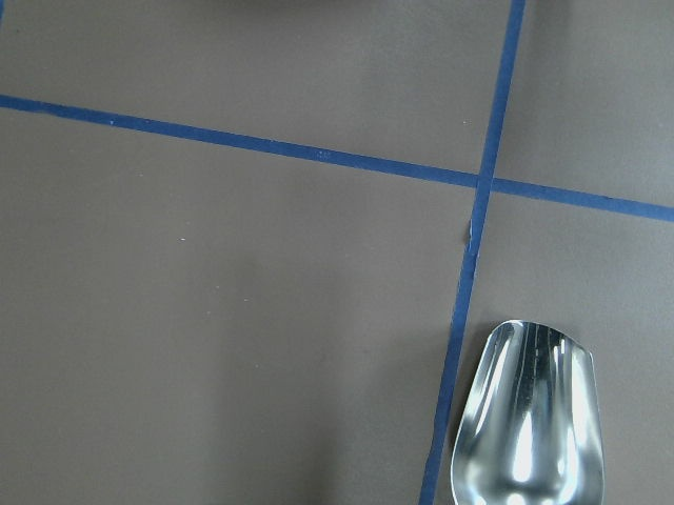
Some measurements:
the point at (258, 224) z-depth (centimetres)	36.5
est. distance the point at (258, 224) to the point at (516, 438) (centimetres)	23.6
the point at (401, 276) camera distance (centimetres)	35.7
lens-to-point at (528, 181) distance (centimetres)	35.2
